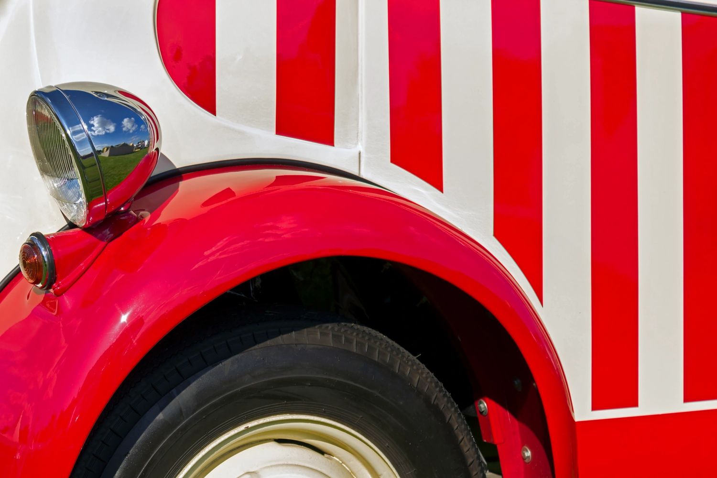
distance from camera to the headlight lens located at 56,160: 1.64 meters
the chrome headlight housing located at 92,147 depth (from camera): 1.57 meters
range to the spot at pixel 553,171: 2.02 meters
